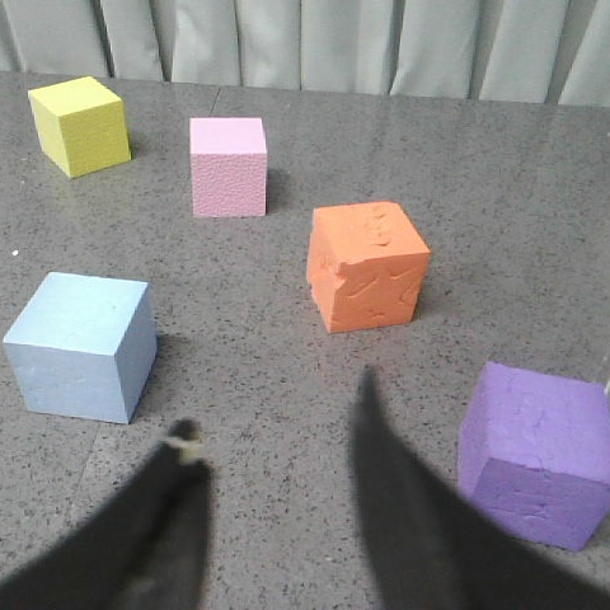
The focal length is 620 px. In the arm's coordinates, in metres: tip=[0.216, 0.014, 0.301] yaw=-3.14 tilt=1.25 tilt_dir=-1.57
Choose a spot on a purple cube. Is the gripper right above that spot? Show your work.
Purple cube: at (539, 456)
Going straight down, the gripper lands: below the image
Gap right in the image ~ 0.116 m
Gap up in the image ~ 0.101 m
Image right, in the arm's axes = (cos(yaw), sin(yaw)) = (cos(-3.14), sin(-3.14)) = (-1.000, -0.002)
Image up, in the arm's axes = (-sin(yaw), cos(yaw)) = (0.002, -1.000)
Move = gap right * image right + gap up * image up = 0.116 * (-1.000, -0.002) + 0.101 * (0.002, -1.000) = (-0.116, -0.101) m
Goal = tip + move = (0.216, 0.014) + (-0.116, -0.101) = (0.100, -0.087) m
Distance to move = sqrt((-0.116)**2 + (-0.101)**2) = 0.154 m
Lined up (within 0.02 m)? 0.154 >= 0.02, so no
